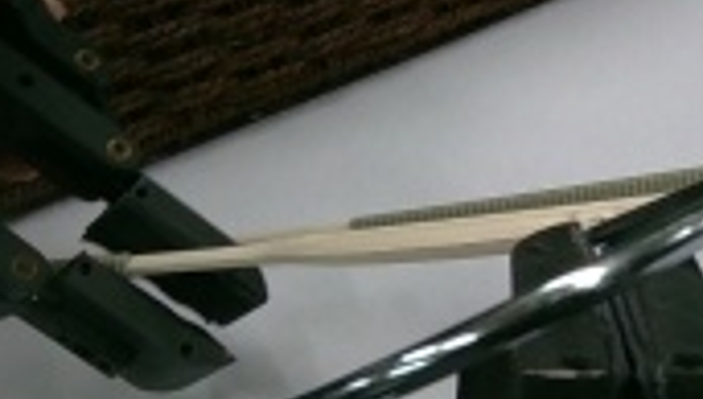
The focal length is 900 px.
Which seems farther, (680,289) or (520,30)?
(520,30)

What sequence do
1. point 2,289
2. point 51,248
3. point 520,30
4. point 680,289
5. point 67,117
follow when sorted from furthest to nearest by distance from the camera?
1. point 520,30
2. point 51,248
3. point 67,117
4. point 2,289
5. point 680,289

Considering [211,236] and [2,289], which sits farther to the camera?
[211,236]

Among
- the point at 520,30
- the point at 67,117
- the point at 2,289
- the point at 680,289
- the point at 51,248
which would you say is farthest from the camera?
the point at 520,30

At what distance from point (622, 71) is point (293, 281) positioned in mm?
134

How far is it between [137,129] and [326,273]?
0.108 m

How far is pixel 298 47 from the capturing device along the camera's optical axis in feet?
1.087

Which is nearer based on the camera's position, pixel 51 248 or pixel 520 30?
pixel 51 248

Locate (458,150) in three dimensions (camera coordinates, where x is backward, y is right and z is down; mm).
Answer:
(-288, 35, -16)

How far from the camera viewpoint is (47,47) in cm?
22.2

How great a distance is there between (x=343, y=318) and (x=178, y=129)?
0.124 metres

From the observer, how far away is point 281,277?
25.9 cm

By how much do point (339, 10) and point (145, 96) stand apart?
2.88 inches

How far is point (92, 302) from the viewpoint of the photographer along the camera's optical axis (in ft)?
0.640

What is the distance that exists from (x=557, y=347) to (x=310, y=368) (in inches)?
5.66

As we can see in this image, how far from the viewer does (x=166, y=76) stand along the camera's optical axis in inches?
12.69

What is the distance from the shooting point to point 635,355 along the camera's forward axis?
3.32 inches

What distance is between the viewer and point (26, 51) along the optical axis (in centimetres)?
22.1

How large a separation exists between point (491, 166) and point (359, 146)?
0.052 meters

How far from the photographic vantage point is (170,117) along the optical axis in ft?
1.084

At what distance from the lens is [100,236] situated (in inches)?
8.75

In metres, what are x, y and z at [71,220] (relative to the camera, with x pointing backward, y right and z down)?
(-0.322, -0.091, 0.008)

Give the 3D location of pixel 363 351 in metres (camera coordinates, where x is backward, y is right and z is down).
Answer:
(-0.224, 0.004, 0.038)
